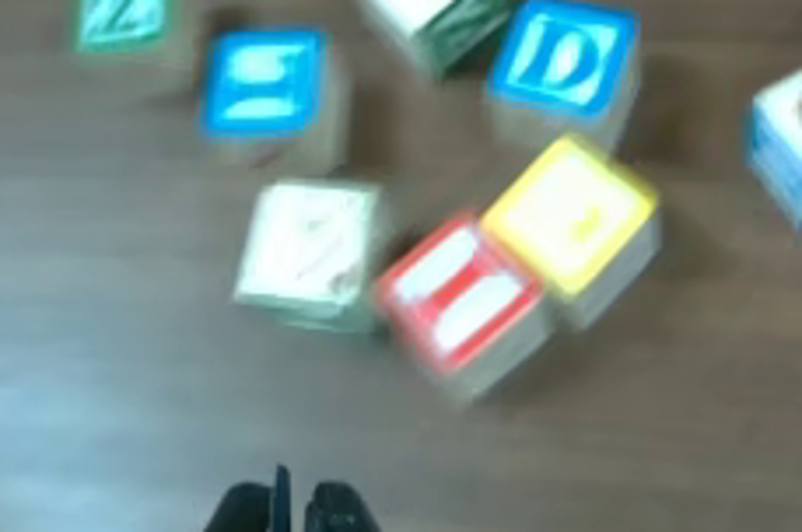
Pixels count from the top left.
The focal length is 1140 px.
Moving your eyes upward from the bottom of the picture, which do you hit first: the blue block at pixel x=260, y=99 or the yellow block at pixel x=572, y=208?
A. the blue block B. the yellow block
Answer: B
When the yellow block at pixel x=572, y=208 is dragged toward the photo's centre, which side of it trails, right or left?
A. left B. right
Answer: B
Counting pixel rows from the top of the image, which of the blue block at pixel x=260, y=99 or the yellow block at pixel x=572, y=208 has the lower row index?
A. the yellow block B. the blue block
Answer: B
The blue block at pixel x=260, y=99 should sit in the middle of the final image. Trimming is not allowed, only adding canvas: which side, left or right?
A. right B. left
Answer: B
